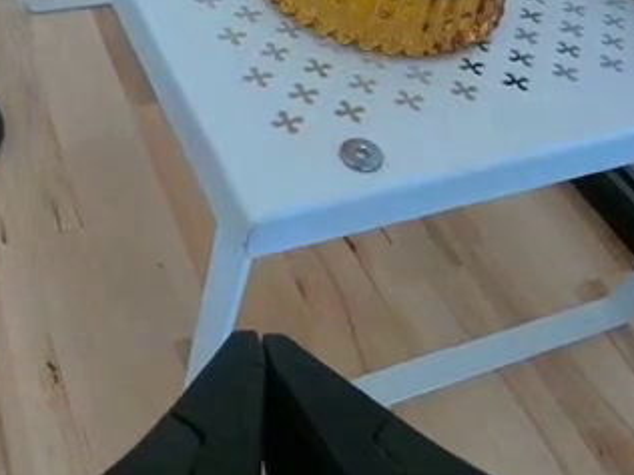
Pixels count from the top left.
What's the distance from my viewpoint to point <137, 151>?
33.7 centimetres

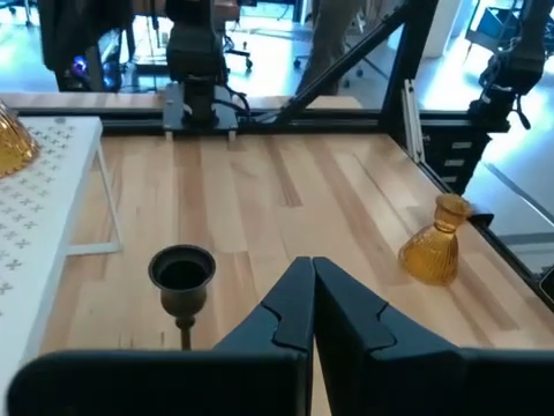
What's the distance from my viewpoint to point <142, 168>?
57.5 centimetres

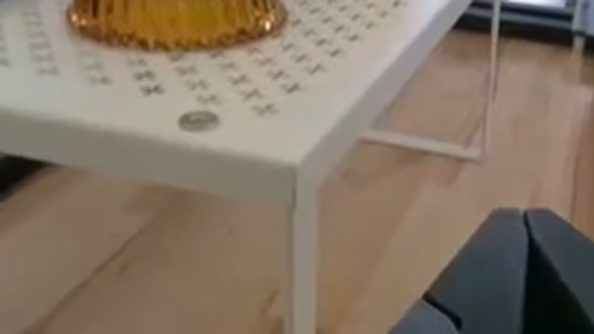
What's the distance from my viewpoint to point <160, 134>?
18.1 centimetres

